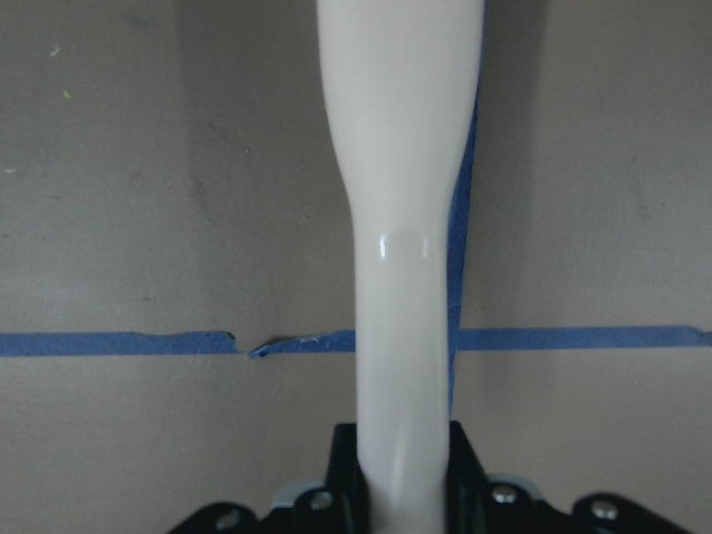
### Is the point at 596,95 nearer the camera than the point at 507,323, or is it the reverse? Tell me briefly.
The closer one is the point at 596,95.

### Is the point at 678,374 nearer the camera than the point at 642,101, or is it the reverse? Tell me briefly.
The closer one is the point at 642,101.

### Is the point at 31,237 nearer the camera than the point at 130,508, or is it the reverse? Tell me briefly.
The closer one is the point at 31,237.

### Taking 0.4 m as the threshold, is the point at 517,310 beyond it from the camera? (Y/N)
N

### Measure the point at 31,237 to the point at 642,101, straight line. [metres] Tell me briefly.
roughly 0.221 m

